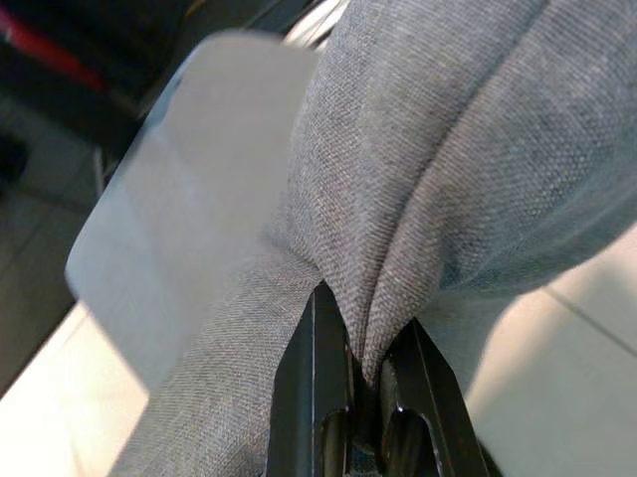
1. How much distance lies between the point at (503, 46) and the point at (481, 183), point to point?
1. 0.02 m 2. 0.01 m
1
2. How much distance lies between the point at (359, 114) and the point at (255, 318), point to point?
1. 0.02 m 2. 0.03 m 3. 0.07 m
3
3. How much distance lies between the point at (127, 86) and the point at (430, 256), point to point?
1. 0.89 m 2. 3.06 m 3. 0.48 m 4. 1.65 m
1
4. Distance of the point at (255, 318) from the lens?
1. 0.06 m 2. 0.12 m
2
